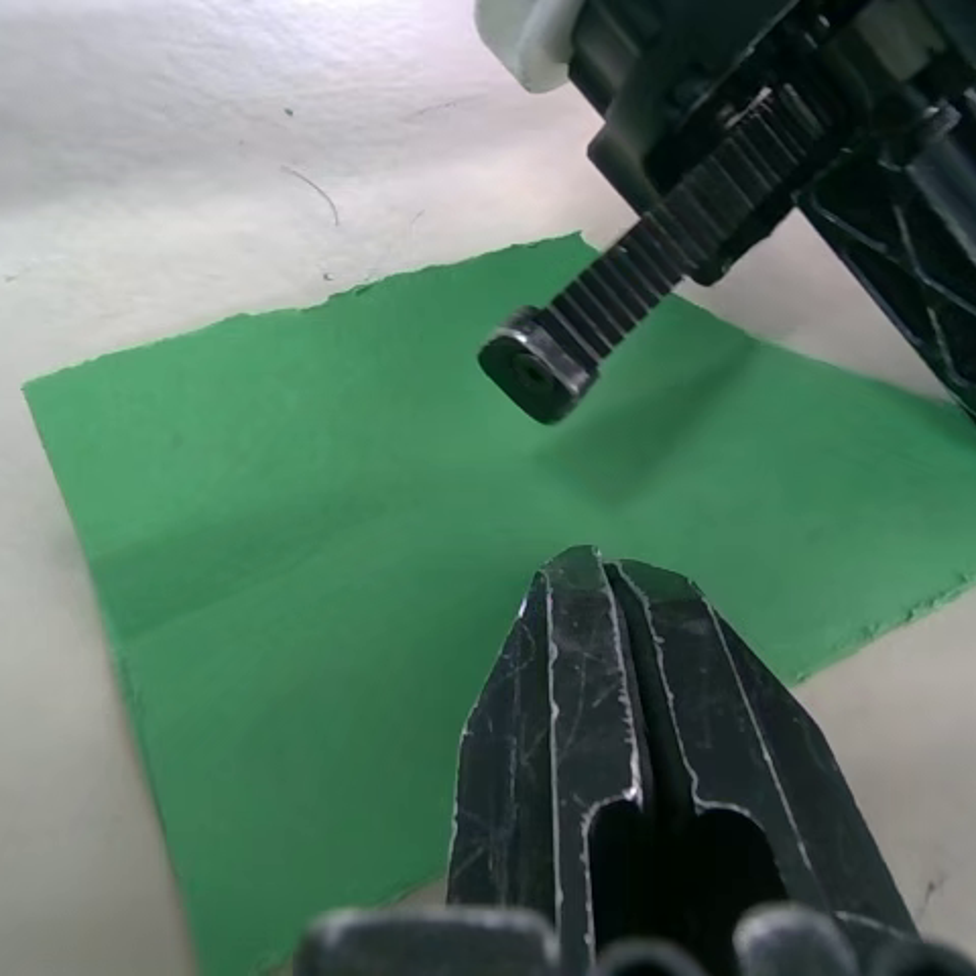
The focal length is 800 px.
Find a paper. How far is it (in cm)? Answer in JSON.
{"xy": [316, 509], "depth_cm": 10.8}
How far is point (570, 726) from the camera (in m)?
0.064
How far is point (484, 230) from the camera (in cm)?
14.5
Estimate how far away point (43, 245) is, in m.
0.133
